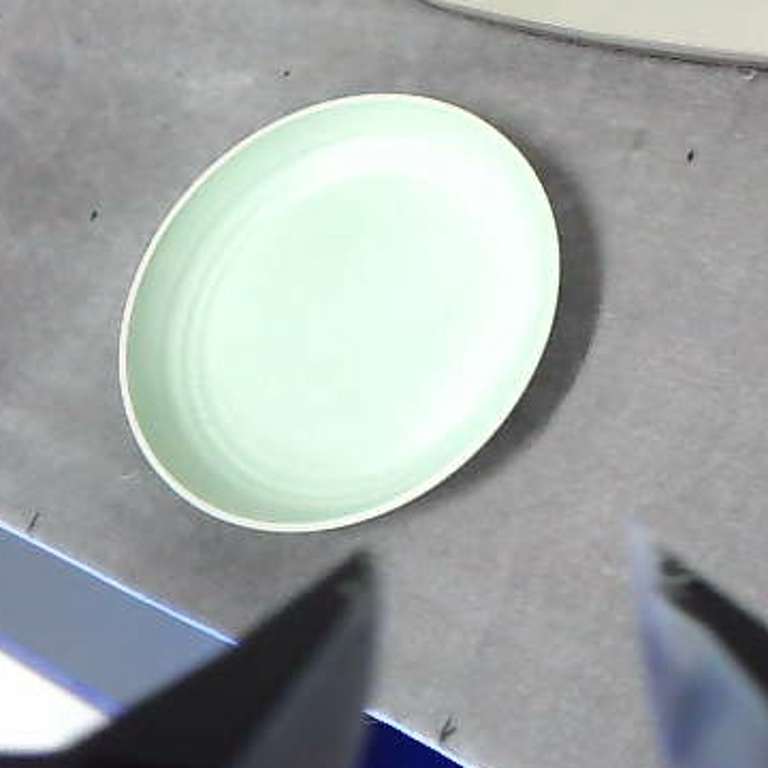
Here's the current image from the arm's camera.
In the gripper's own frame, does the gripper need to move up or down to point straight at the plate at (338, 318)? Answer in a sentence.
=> In the gripper frame, pointing straight at the plate at (338, 318) requires the gripper to move down.
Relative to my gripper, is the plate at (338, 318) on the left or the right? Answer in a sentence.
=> Relative to the end effector, the plate falls on the left.
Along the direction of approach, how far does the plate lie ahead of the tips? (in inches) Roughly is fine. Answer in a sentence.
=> The plate lies ahead of the gripper tips, along the gripper axis, by 11 inches.
